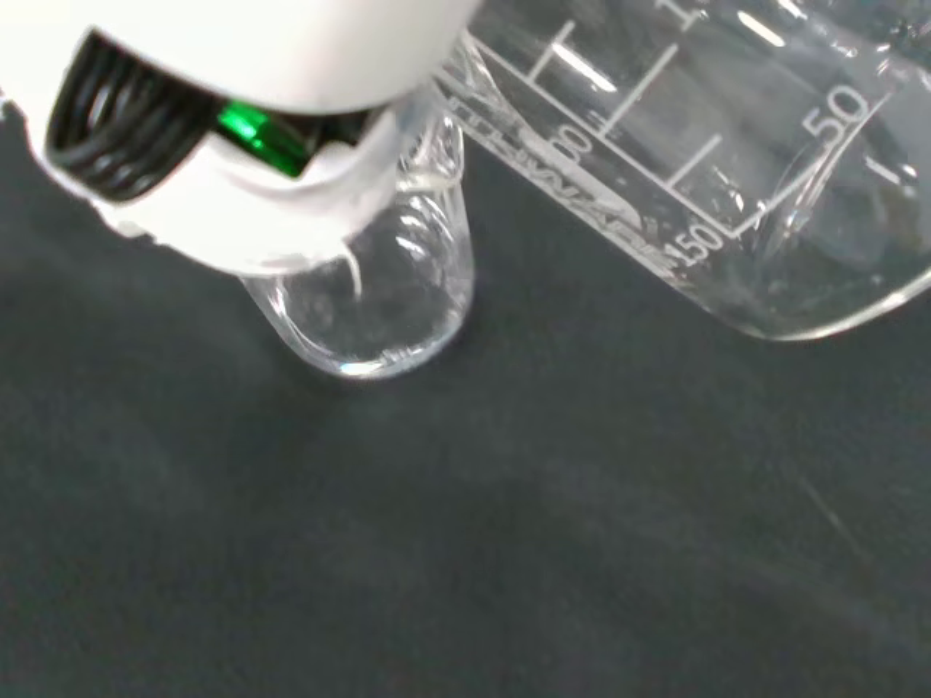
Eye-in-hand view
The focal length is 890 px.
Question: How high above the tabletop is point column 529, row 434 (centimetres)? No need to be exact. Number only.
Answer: 0

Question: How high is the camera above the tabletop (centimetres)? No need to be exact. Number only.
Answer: 24

